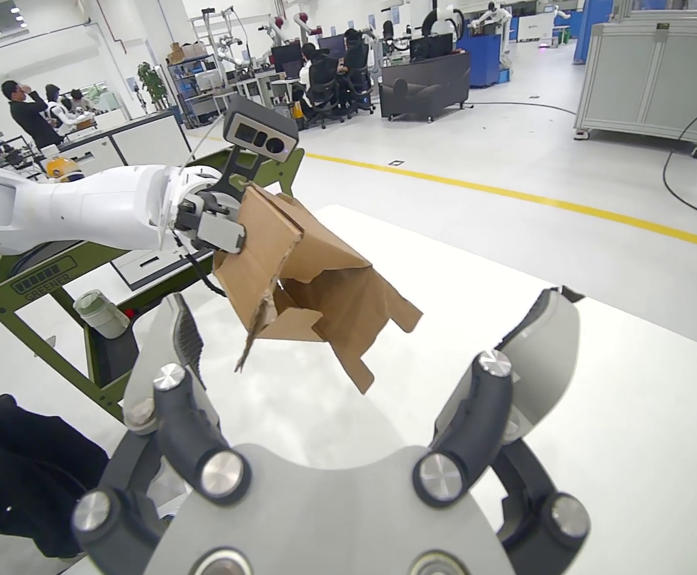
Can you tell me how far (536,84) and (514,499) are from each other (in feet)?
19.125

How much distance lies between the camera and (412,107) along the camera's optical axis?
3688mm

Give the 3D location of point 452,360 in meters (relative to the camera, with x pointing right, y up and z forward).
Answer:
(0.147, -0.105, 0.427)

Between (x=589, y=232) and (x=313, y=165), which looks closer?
(x=589, y=232)

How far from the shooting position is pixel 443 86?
3536mm

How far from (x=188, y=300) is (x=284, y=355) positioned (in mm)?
300

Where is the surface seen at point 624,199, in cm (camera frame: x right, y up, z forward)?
(174.2, 54.9, 174.9)

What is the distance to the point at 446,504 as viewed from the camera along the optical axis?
2.25 inches

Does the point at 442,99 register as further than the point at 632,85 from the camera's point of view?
Yes

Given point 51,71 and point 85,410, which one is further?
point 51,71

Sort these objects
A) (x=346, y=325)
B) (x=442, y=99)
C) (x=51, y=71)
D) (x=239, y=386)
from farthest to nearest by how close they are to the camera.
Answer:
(x=51, y=71) > (x=442, y=99) > (x=239, y=386) > (x=346, y=325)

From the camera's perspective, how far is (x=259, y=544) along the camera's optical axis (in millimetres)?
52

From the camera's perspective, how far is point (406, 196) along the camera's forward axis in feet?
7.454

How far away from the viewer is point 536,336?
0.279 ft

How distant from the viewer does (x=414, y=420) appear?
37.6cm

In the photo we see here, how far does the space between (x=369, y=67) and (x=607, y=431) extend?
536.3cm

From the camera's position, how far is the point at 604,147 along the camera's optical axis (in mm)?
2344

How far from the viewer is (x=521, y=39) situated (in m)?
5.388

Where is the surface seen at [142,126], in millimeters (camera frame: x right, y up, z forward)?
(-1080, 835, 1427)

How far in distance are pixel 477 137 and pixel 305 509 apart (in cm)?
360.9

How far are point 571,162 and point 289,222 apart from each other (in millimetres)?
2897

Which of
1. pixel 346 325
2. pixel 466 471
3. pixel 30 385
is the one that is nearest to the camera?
pixel 466 471

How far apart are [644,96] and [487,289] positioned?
3.021 metres
